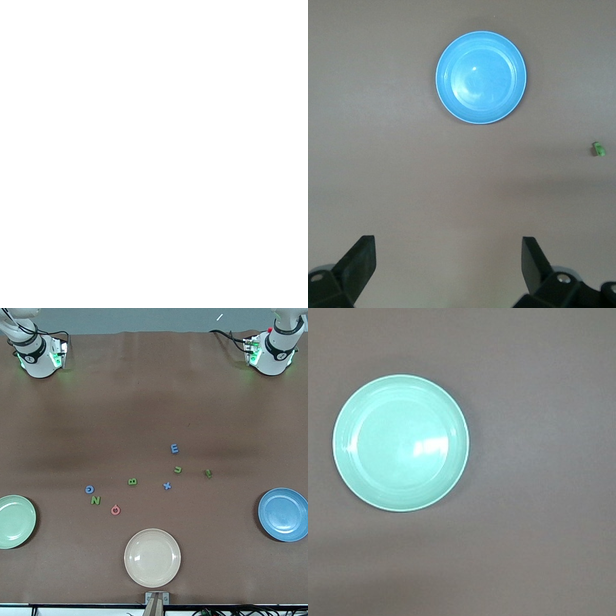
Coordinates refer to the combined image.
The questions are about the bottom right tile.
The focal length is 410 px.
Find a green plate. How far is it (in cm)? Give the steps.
Location: (399, 441)
Endpoints: (401, 374), (401, 511)
Apparent size = 511 − 374 = 137 px
True size ≈ 20.0 cm
Depth = focal length × true size / apparent size = 410 × 20.0 / 137 = 59.9 cm
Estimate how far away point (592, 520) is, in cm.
61.1
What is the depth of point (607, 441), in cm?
60.7
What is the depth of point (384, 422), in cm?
61.0
